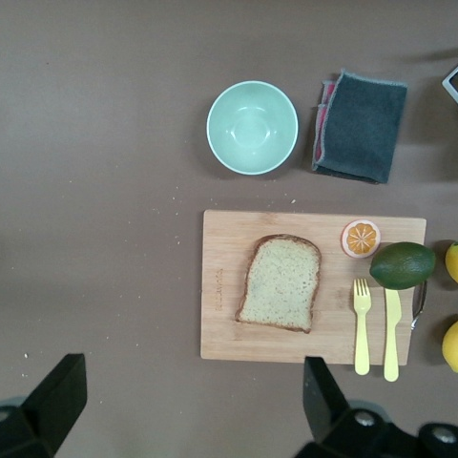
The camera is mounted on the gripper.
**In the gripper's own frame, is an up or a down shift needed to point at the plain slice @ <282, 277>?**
Down.

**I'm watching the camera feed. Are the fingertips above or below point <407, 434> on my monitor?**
Above.

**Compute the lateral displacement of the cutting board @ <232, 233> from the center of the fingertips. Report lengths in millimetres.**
Right 29 millimetres.

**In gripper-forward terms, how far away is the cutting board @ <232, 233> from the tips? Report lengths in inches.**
Around 15.4 inches.

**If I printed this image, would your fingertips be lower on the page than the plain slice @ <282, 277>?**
Yes.

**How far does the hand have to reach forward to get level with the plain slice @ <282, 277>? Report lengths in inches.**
Around 14.8 inches.

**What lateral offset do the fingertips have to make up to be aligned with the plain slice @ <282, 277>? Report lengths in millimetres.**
Right 103 millimetres.

